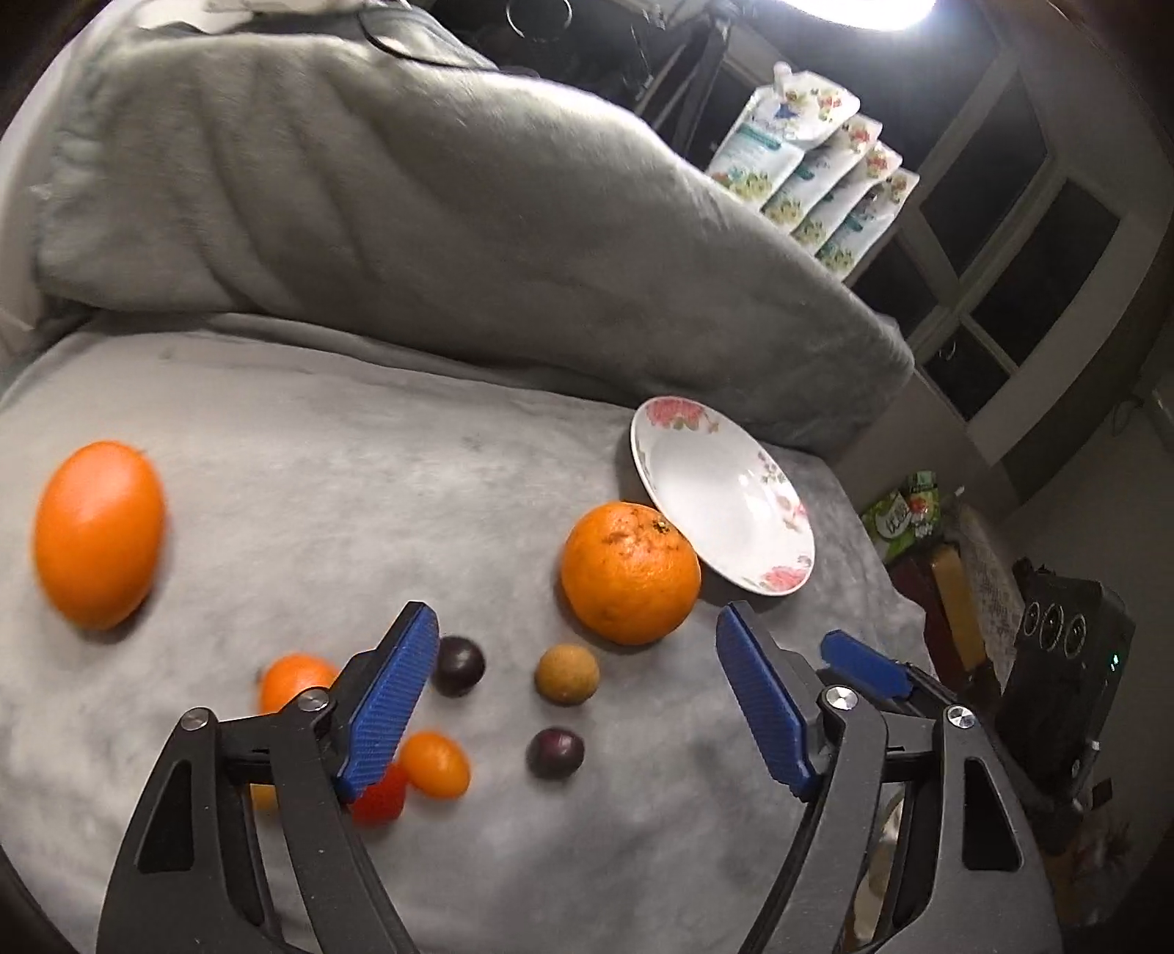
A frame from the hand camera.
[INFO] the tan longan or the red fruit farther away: tan longan
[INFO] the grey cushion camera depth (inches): 8
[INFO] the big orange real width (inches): 3
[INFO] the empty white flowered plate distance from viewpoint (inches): 14
